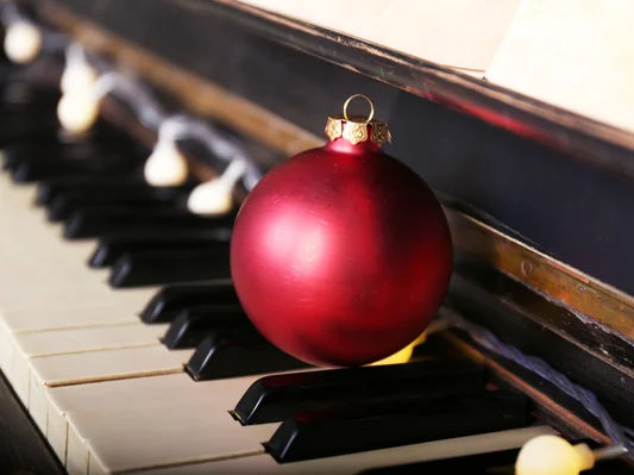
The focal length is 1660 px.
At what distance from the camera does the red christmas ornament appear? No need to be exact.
It's roughly 426 mm from the lens.

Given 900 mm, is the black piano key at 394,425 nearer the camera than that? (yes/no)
Yes

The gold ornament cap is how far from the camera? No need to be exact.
441 mm or so.

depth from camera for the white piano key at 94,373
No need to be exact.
It's about 469 mm away.

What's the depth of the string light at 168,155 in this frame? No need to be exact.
The depth is 636 mm.

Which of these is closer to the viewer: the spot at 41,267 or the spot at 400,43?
The spot at 400,43 sits closer.

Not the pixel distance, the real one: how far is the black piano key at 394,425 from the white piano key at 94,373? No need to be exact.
91 mm or so.

